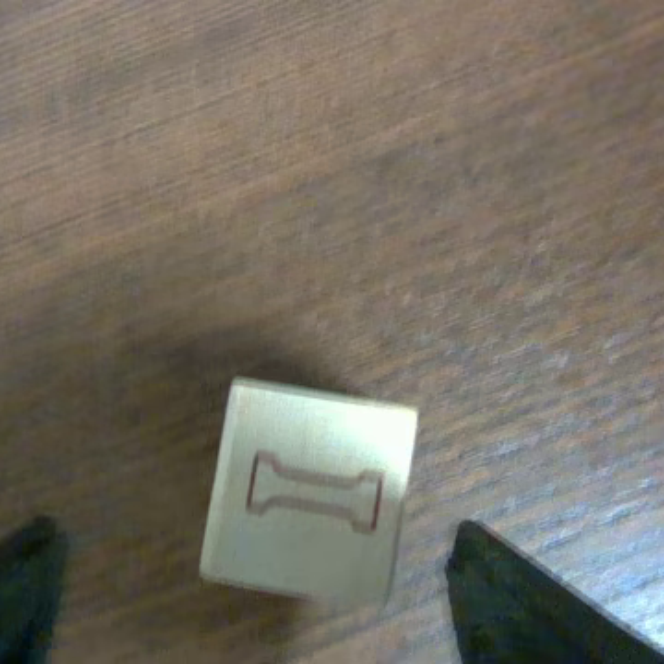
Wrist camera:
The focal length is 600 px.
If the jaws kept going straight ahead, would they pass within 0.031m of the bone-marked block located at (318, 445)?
yes
